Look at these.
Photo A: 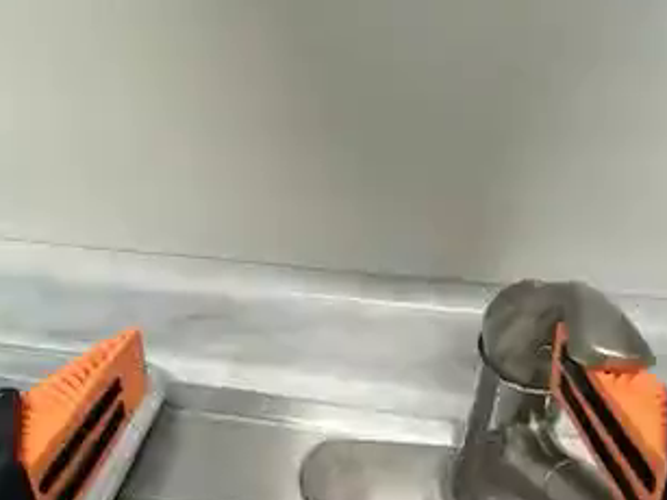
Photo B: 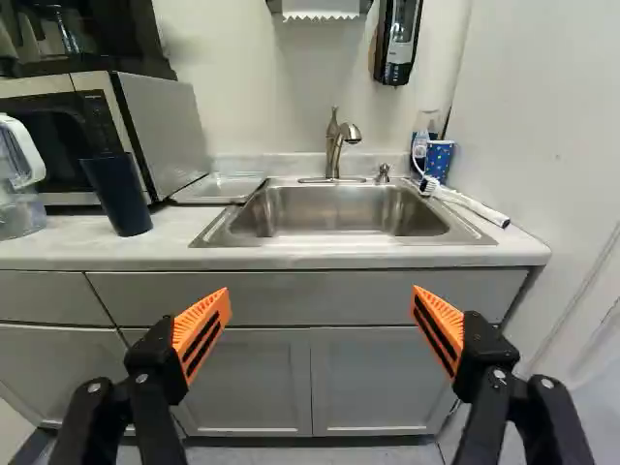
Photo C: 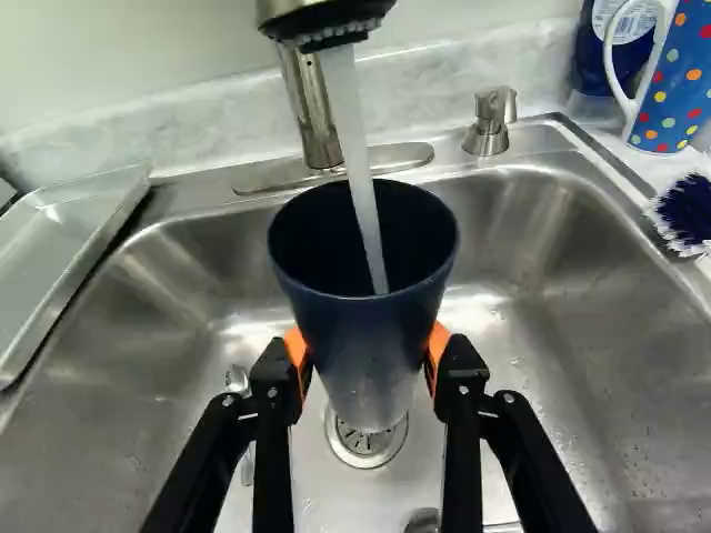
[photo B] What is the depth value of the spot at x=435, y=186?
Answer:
0.638 m.
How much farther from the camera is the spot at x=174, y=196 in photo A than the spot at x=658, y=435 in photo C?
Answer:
0.163 m.
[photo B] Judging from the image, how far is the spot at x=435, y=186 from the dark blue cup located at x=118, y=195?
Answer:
0.744 m.
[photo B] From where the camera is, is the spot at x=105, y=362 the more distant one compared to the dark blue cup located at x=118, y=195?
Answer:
Yes.
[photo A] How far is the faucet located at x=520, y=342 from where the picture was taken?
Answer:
0.219 m.
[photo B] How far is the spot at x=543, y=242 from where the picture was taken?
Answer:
0.426 m.
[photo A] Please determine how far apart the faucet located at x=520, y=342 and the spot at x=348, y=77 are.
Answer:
0.157 m.
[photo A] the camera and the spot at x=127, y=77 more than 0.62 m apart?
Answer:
No.
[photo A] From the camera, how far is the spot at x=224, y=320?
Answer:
0.388 m.
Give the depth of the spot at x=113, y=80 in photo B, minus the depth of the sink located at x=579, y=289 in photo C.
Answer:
0.193 m.
